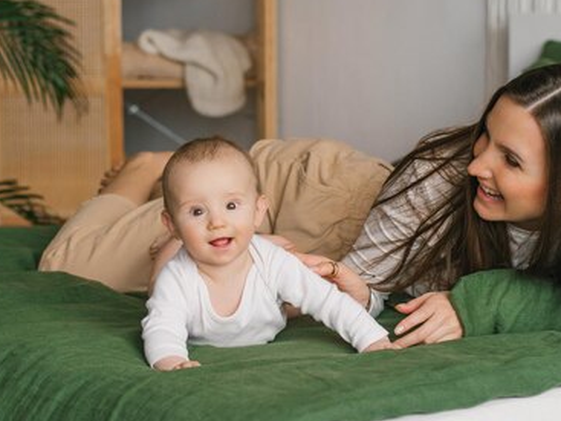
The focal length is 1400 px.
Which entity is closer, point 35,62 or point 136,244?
point 136,244

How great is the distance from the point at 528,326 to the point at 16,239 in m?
1.18

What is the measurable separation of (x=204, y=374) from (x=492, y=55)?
9.41 feet

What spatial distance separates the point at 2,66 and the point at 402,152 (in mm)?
1461

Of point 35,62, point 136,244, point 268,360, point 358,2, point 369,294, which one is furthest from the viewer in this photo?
point 358,2

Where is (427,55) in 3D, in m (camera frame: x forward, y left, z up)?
(4.65, -0.49, 0.52)

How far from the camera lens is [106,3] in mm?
4832

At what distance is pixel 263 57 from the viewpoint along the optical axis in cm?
496

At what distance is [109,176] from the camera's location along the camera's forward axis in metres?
3.00

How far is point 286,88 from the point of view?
216 inches

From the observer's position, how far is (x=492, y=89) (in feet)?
14.1

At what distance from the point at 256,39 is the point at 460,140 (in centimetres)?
294

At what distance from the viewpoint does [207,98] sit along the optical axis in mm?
4951

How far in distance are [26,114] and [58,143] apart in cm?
15

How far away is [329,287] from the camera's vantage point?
1.96m

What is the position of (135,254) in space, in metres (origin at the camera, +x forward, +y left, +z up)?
(2.53, 0.26, -0.08)

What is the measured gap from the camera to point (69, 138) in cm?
487

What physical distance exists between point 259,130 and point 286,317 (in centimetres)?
299

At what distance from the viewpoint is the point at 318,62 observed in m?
5.27

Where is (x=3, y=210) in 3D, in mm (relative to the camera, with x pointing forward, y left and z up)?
(4906, 963, 1)

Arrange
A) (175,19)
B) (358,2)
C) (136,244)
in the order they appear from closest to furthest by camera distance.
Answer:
(136,244), (358,2), (175,19)

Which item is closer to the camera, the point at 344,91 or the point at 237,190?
the point at 237,190

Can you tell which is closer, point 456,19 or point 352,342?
point 352,342
